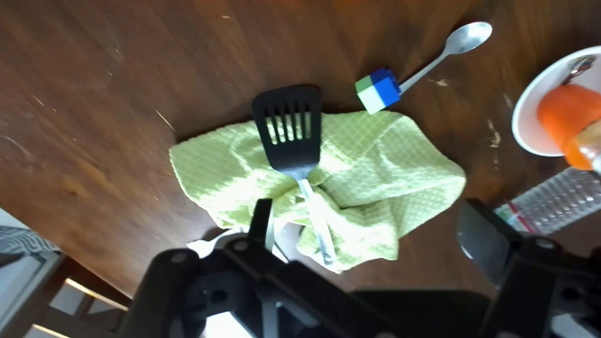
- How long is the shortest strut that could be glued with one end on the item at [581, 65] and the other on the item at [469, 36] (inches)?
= 4.2
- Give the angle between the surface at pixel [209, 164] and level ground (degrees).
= 26
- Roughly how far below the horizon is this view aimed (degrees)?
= 53
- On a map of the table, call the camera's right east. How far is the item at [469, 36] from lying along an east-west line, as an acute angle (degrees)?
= 45
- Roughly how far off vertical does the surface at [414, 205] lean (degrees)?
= 87
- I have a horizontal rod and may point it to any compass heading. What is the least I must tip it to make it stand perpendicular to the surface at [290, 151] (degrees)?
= 66
